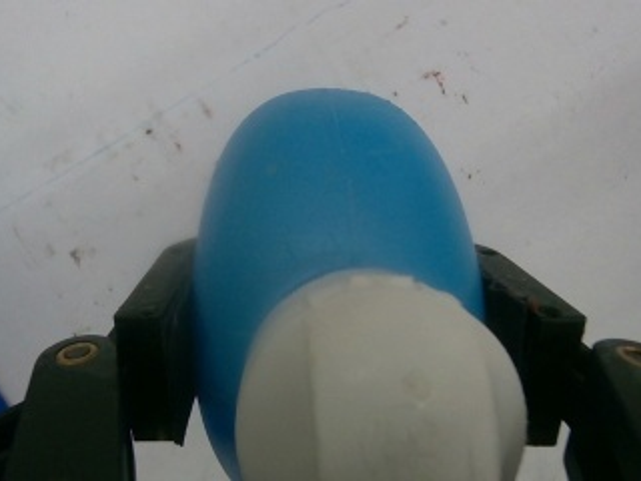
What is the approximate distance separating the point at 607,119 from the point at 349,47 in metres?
0.15

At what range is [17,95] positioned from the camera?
21.1cm

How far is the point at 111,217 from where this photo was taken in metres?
0.22

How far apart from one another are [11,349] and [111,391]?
21.2cm

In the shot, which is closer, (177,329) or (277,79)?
(177,329)

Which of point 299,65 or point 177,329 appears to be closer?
point 177,329

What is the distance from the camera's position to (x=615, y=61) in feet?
0.82

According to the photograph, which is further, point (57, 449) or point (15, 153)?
point (15, 153)

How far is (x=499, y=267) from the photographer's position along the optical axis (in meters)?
0.10

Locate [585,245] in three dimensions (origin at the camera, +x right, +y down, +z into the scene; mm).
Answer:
(147, 3, 254)

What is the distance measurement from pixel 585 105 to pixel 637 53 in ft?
0.13

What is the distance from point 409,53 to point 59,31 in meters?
0.18

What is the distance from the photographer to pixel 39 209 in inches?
8.49

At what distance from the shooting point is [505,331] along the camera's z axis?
0.287ft

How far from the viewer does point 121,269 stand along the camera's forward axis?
0.22m

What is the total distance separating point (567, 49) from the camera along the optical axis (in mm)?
246

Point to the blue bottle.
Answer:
[331, 211]

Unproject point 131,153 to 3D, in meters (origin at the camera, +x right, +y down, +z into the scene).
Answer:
(-0.099, -0.046, 0.220)
